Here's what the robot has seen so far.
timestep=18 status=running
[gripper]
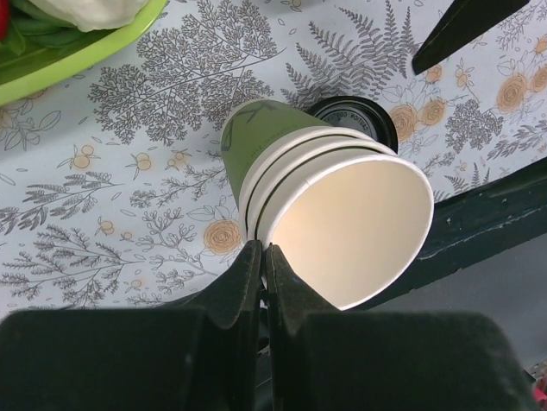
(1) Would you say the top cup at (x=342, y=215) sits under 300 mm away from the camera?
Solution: Yep
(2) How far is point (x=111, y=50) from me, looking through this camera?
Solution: 178 mm
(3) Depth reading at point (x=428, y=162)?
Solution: 388 mm
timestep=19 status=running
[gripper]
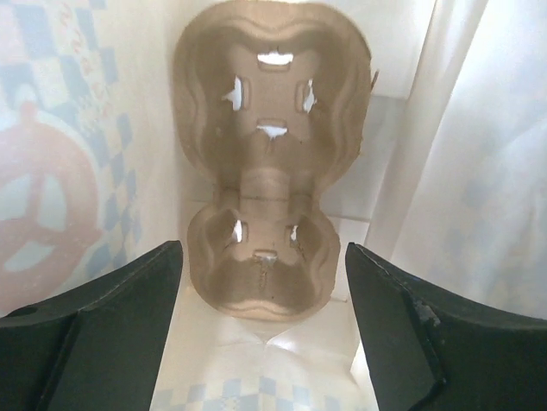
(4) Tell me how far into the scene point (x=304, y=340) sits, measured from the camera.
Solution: 260 mm
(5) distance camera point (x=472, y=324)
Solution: 62 mm
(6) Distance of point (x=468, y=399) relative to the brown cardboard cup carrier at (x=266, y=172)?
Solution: 164 mm
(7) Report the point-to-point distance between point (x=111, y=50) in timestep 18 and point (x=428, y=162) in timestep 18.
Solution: 338 mm
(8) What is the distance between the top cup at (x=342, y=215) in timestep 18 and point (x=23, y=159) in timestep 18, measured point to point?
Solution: 243 mm
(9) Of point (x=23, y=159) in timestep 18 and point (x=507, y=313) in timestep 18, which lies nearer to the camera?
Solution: Point (x=23, y=159) in timestep 18
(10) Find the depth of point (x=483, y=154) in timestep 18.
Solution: 411 mm
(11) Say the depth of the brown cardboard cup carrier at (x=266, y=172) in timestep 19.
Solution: 213 mm
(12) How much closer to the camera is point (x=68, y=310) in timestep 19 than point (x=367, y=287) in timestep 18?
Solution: 107 mm
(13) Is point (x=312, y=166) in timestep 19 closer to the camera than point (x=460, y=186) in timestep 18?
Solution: Yep
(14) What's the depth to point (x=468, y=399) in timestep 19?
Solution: 65 mm
